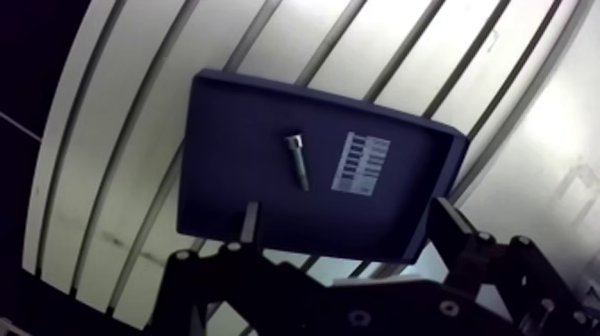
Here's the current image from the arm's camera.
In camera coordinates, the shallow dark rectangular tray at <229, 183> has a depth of 27.0 centimetres.
